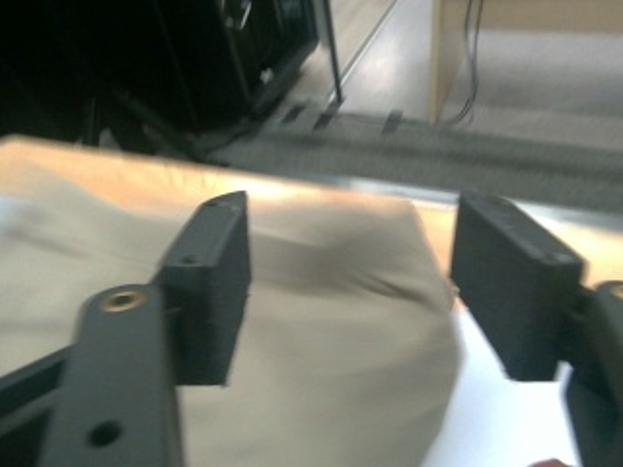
Looking at this photo, what's the depth of the cloth at (329, 322)? Measure in millimetres. Roughly is fine. Answer in a sentence.

The cloth at (329, 322) is at a depth of 268 millimeters.

Work out how far the cloth at (329, 322) is from the spot at pixel (407, 71). Measure in millimetres. Roughly is fine. Answer in a sentence.

The estimated distance from the spot at pixel (407, 71) to the cloth at (329, 322) is 1792 millimeters.

Can you tell me whether the spot at pixel (4, 397) or the spot at pixel (331, 432) is closer to the camera? Answer in a sentence.

Of the spot at pixel (4, 397) and the spot at pixel (331, 432), the one in front from the camera's view is the spot at pixel (4, 397).

